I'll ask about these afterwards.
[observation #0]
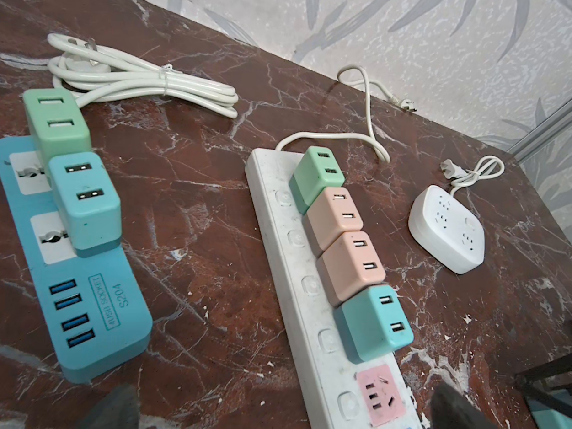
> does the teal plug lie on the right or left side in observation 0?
right
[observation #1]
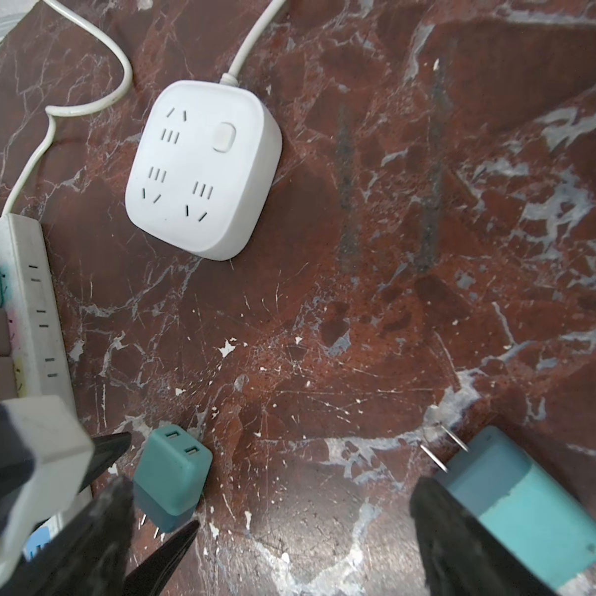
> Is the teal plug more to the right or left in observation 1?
left
